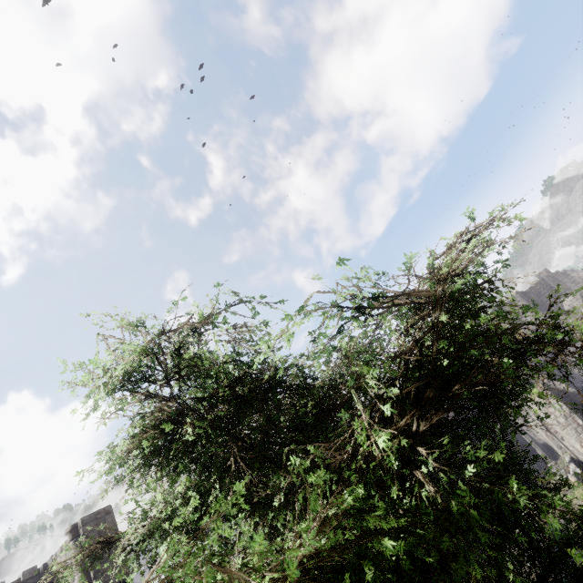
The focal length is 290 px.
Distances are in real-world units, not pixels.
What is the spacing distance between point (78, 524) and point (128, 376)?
48.4 ft

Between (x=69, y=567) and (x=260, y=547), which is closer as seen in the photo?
(x=260, y=547)

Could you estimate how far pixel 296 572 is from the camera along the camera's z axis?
5.06 feet

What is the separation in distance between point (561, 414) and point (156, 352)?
2596 cm

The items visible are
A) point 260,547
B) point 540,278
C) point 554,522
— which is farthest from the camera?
point 540,278

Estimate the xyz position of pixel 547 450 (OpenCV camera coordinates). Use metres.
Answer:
(23.06, 14.30, 26.22)

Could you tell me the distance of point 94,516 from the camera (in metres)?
13.1

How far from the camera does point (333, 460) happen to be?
3396 mm

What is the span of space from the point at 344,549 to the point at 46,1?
9329 cm

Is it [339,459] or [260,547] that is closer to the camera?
[260,547]

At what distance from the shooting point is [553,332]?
9.23 feet

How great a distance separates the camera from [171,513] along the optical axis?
15.8ft

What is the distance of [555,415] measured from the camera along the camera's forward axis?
19.3 metres

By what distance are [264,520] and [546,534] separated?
15.8 ft

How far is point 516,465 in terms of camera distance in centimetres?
480

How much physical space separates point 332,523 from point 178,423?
2599 millimetres

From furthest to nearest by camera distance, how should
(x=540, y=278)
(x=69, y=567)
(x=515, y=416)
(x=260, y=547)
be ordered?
(x=540, y=278) → (x=69, y=567) → (x=515, y=416) → (x=260, y=547)

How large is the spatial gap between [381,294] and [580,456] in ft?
94.5

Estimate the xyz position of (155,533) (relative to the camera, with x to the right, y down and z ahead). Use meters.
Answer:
(-2.36, 4.19, 5.05)

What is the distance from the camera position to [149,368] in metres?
3.59

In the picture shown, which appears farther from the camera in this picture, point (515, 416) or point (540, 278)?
point (540, 278)

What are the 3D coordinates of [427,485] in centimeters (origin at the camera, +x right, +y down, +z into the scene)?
(130, 185, 278)

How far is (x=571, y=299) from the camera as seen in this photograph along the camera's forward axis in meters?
33.1
